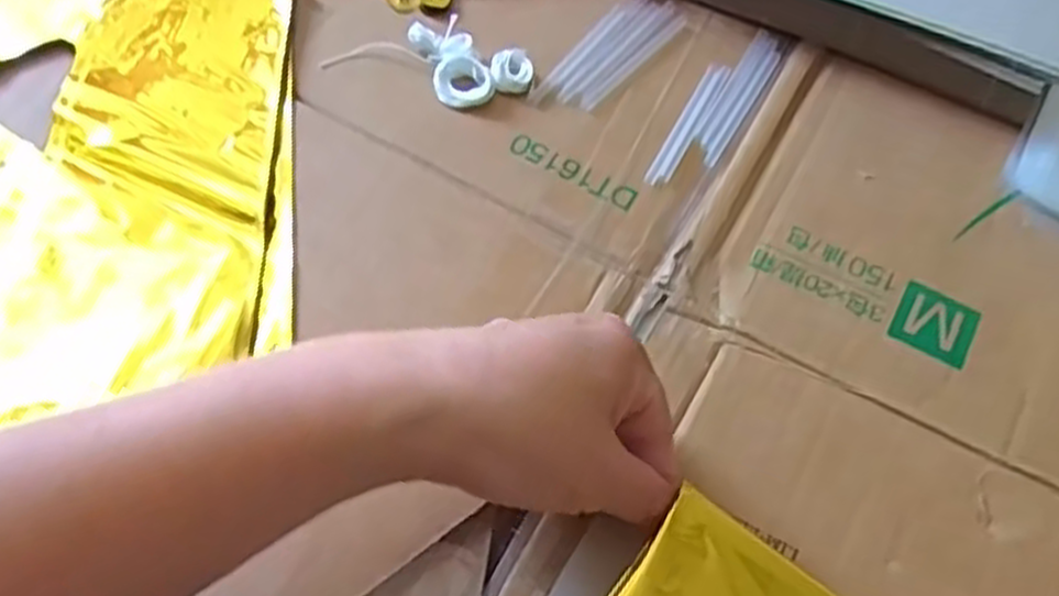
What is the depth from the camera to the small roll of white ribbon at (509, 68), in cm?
41.6
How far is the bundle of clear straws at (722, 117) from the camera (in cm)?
41.9
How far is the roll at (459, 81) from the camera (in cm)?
41.3
